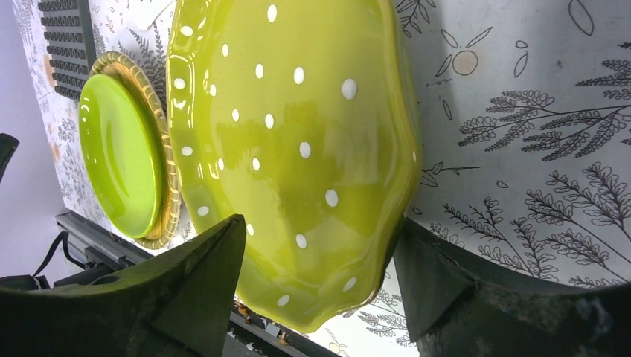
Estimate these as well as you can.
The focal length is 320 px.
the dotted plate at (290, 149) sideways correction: Left: 1.3cm
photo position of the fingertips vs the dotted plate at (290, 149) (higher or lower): Lower
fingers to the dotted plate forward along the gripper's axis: 3.6cm
